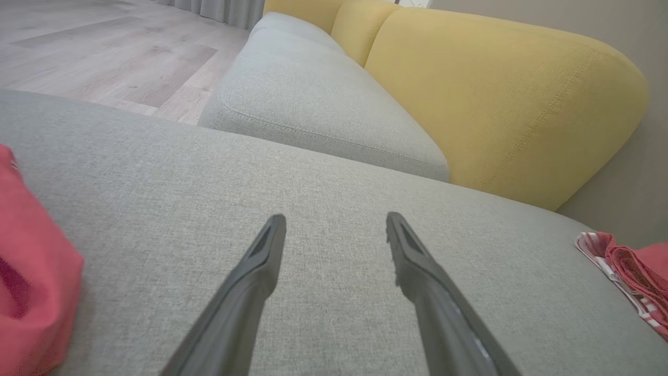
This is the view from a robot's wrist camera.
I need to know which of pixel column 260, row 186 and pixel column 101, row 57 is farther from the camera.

pixel column 101, row 57

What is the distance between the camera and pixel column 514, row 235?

31.3 cm

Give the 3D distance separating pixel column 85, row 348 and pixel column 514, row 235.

39.3 cm

